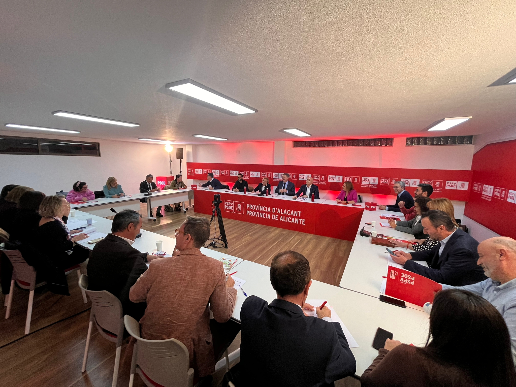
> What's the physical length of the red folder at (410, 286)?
0.33 meters
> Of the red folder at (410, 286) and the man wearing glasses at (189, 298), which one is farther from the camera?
The red folder
